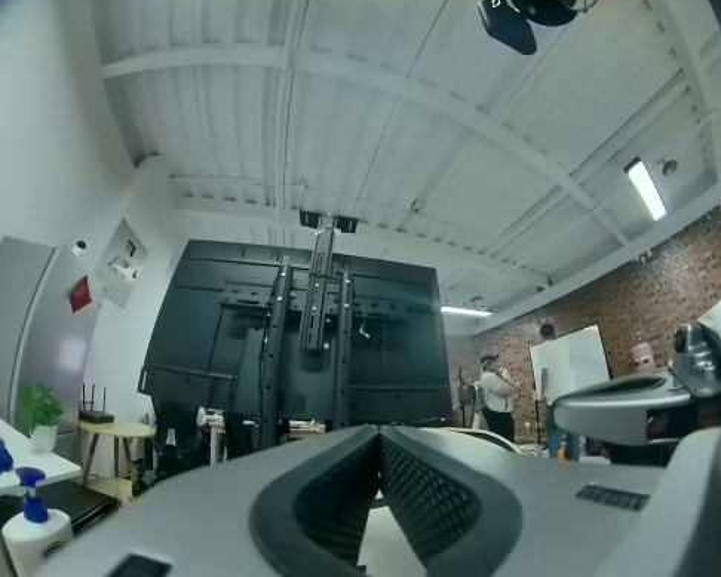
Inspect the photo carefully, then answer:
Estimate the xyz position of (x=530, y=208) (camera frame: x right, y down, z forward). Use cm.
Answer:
(206.0, -104.0, 228.3)

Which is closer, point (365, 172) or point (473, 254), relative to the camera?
point (365, 172)

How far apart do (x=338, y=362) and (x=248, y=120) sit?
6.930 ft

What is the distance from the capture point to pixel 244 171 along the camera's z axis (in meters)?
2.063

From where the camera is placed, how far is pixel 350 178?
2191mm

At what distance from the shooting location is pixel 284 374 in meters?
0.716

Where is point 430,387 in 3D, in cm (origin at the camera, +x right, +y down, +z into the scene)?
(27.3, 38.8, 79.6)

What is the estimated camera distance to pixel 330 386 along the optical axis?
0.711 metres

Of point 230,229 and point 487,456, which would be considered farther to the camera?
point 230,229

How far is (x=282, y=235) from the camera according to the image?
2899 millimetres

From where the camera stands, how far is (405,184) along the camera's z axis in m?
2.223

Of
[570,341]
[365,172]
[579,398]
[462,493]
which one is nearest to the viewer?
[462,493]

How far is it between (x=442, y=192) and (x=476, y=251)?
1.340 m

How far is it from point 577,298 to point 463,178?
3.067m

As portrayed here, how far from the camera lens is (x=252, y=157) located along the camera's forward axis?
1941 millimetres

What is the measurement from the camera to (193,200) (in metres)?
2.252

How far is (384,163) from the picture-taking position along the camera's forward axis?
6.642 ft

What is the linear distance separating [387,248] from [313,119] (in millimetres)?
1896

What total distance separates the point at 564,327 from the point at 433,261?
8.678ft

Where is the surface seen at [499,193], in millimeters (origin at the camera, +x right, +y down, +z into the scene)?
(1524, -1100, 2176)

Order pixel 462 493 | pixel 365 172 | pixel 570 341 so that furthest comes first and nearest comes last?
pixel 570 341
pixel 365 172
pixel 462 493

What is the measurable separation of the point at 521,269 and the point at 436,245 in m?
1.801
